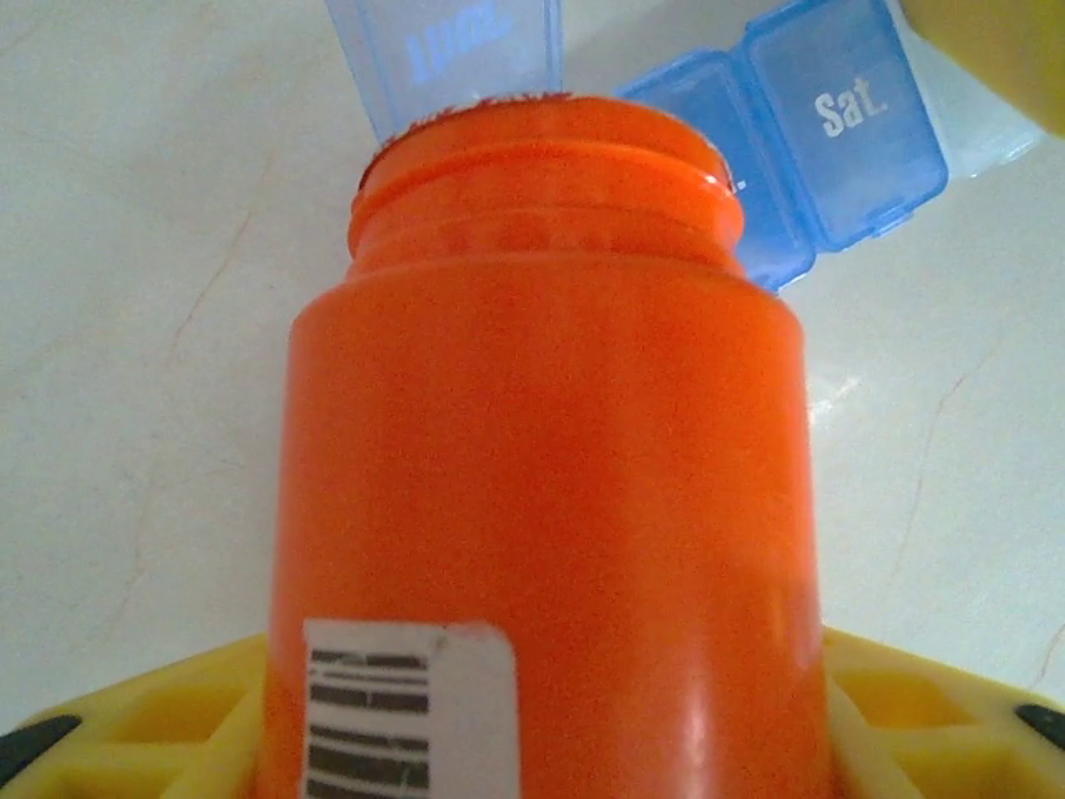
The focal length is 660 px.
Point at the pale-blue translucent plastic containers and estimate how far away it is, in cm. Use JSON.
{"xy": [832, 142], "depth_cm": 10.3}
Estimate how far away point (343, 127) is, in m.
0.11
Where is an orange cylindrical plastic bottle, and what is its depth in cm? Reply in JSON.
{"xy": [549, 500], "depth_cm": 5.1}
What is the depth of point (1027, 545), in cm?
14.7
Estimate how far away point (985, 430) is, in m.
0.14
